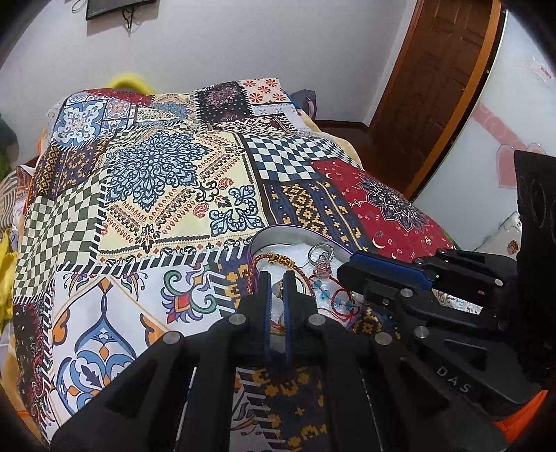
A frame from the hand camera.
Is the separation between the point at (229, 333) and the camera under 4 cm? No.
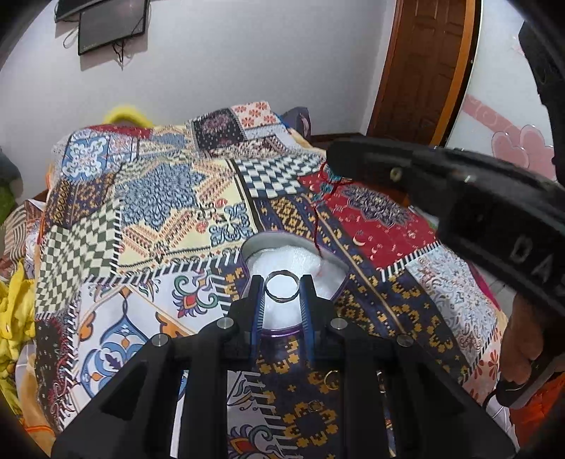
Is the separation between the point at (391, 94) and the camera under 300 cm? Yes.
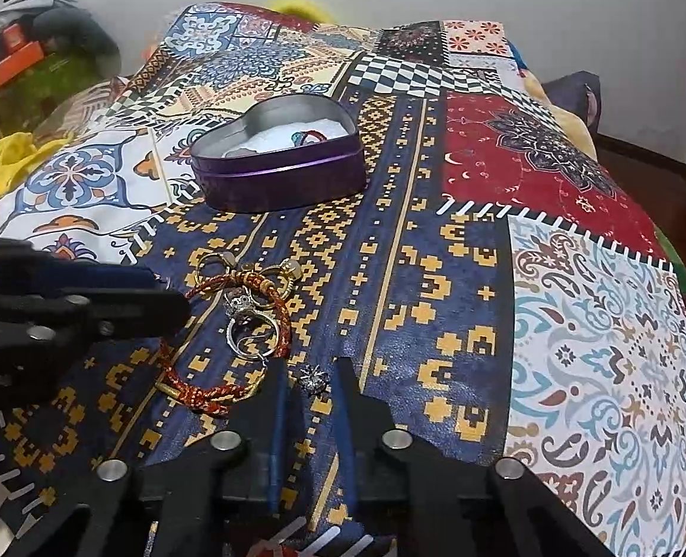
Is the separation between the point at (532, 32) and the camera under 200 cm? Yes.
